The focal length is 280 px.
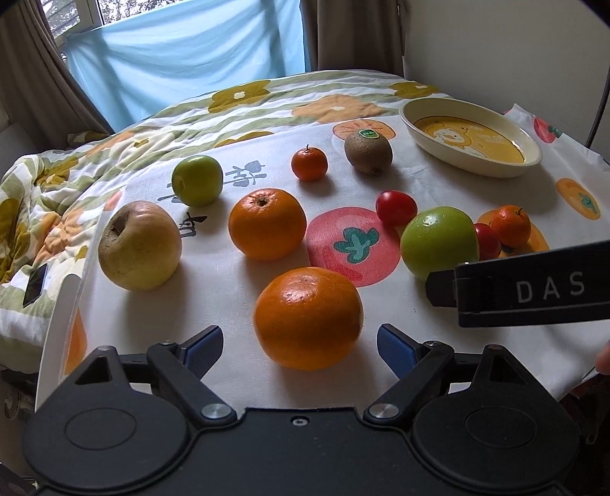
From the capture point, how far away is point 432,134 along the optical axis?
0.319 m

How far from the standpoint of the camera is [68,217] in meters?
0.686

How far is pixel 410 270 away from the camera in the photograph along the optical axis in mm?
180

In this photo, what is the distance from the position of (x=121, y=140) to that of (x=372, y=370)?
1188mm

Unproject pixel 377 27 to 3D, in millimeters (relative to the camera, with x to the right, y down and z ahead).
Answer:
(409, -1263, 1075)

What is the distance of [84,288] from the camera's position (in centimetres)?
21.0

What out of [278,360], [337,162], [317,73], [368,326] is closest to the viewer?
[278,360]

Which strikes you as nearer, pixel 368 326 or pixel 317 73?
pixel 368 326

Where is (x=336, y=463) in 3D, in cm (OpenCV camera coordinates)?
(0.7, 3.9, 4.6)

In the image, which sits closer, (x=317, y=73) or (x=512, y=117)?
(x=512, y=117)

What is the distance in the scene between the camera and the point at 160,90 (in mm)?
1209

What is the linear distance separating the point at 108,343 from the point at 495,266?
254 mm

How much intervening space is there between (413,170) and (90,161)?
1.130 m

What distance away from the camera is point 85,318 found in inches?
7.84

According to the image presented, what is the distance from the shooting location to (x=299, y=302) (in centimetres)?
14.0

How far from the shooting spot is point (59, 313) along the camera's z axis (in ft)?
0.548

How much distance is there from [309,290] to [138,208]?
0.472ft
